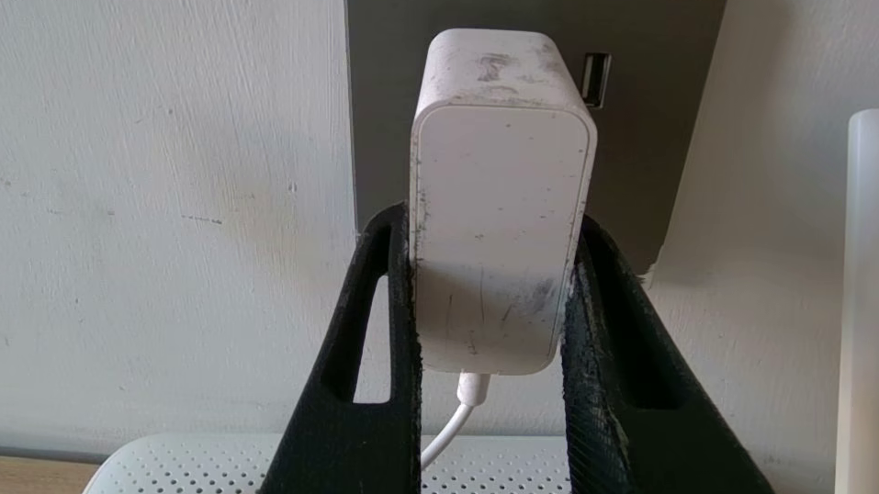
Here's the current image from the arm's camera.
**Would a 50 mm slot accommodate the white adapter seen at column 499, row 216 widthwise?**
Yes

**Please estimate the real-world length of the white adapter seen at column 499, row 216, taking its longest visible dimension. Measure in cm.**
A ruler laid along the white adapter seen at column 499, row 216 would read about 7.4 cm.

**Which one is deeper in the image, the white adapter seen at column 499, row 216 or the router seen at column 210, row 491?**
Of the router seen at column 210, row 491 and the white adapter seen at column 499, row 216, the one with the larger depth is the router.

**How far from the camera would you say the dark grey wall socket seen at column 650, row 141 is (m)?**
Looking through the camera, the dark grey wall socket seen at column 650, row 141 is about 0.160 m away.

